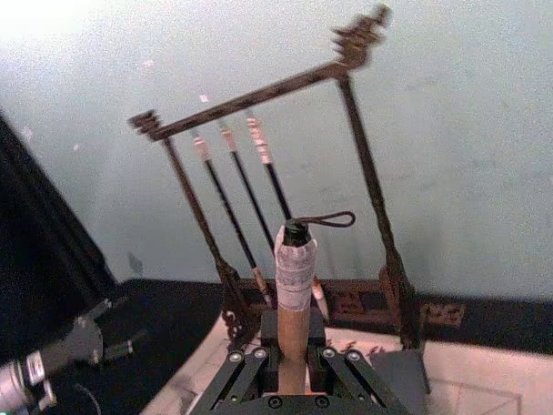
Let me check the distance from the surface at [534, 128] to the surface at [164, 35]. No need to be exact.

About 0.50 m, straight-line.

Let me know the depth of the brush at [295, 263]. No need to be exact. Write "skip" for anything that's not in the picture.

It's about 0.11 m away.

